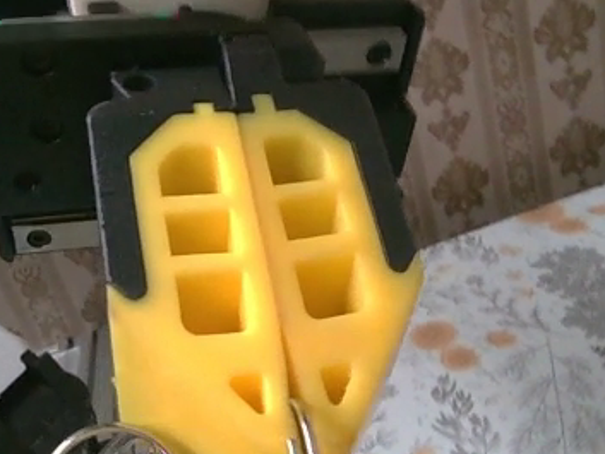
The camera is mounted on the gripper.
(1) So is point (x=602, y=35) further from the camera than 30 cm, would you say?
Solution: yes
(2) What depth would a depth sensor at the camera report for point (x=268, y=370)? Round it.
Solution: 10 cm
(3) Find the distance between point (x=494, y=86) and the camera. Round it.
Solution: 76 cm
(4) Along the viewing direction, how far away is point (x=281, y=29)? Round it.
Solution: 13 cm
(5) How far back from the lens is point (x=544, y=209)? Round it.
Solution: 74 cm
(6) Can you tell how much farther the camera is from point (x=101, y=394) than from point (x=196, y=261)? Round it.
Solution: 53 cm
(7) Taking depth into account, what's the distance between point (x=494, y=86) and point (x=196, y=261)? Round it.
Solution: 72 cm
